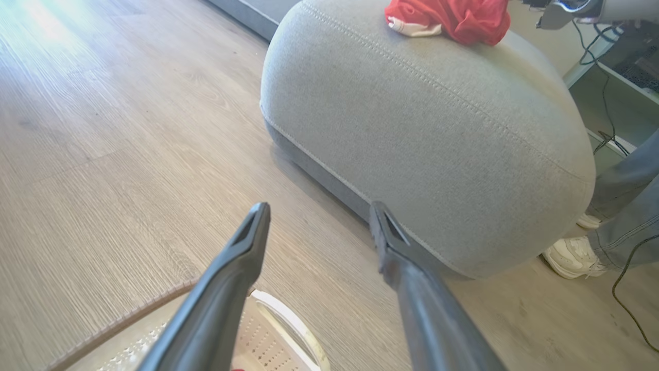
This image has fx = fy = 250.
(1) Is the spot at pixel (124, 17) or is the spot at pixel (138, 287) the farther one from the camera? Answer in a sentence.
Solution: I'd go with the spot at pixel (124, 17).
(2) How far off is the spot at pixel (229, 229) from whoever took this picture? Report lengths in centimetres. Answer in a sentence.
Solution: The camera is 47.1 centimetres from the spot at pixel (229, 229).
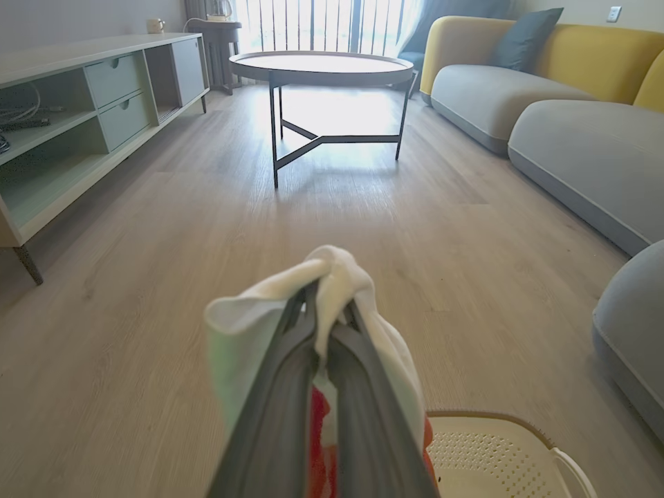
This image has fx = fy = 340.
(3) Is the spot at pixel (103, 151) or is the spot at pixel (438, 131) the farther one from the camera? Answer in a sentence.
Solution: I'd go with the spot at pixel (438, 131).
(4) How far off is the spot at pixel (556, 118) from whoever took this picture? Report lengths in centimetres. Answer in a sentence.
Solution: The camera is 136.6 centimetres from the spot at pixel (556, 118).
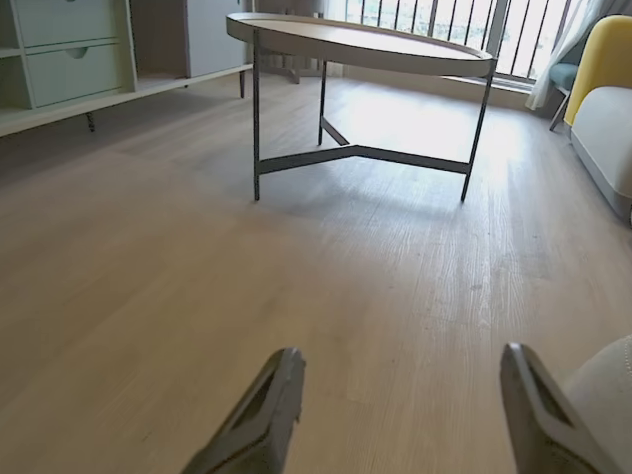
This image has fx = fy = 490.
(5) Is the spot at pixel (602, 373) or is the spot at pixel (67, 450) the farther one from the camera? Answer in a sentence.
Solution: I'd go with the spot at pixel (67, 450).
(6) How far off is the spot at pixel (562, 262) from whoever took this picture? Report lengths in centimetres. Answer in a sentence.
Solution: The camera is 129.6 centimetres from the spot at pixel (562, 262).
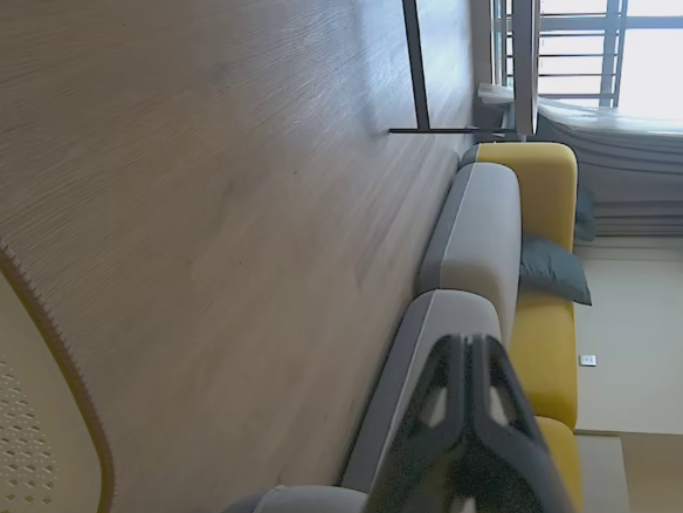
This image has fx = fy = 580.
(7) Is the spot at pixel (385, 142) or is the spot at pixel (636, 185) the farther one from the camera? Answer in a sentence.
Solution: I'd go with the spot at pixel (636, 185).
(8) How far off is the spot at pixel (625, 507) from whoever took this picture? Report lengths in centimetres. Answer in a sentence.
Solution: The camera is 203.2 centimetres from the spot at pixel (625, 507).
